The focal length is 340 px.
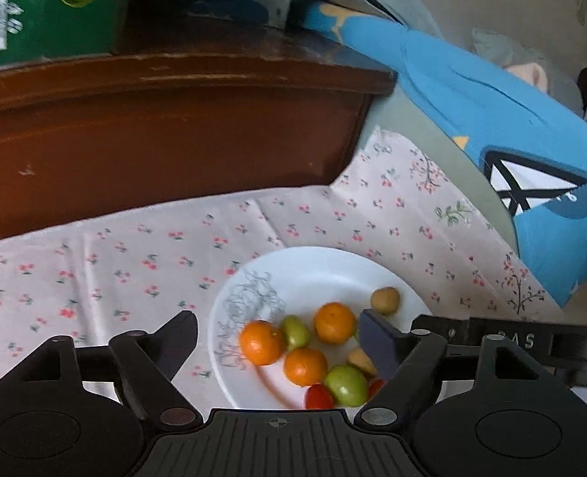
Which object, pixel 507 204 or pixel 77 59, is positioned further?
pixel 507 204

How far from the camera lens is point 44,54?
0.594 ft

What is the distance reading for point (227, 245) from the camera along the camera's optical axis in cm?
33.8

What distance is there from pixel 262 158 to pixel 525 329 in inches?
12.43

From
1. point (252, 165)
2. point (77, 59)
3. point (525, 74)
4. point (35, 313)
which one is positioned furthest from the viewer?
point (525, 74)

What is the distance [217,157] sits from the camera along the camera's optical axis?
351mm

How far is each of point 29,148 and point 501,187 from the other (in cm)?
44.0

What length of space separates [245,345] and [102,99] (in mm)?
231

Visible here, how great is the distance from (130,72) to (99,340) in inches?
8.40

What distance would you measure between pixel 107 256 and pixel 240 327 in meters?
0.143

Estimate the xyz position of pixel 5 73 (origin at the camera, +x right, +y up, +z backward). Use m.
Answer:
(-0.217, 0.125, -0.169)

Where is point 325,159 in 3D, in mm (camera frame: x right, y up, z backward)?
(42, 101, -433)

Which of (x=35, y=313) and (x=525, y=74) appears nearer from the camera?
(x=35, y=313)

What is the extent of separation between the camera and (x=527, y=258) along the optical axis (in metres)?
0.274

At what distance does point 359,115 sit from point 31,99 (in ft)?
1.189

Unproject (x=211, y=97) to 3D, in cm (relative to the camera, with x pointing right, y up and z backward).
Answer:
(-7.6, 13.1, -29.5)

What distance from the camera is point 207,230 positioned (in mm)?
344

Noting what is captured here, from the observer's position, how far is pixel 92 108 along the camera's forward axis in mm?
241

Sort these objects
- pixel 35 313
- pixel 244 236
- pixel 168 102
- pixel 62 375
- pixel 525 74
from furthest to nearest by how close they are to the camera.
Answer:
pixel 525 74
pixel 244 236
pixel 168 102
pixel 35 313
pixel 62 375

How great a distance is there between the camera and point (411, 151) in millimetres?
376

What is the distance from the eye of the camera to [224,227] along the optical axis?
1.162 ft

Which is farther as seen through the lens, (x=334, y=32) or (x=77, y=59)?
(x=334, y=32)

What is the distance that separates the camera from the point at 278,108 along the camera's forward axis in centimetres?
34.2
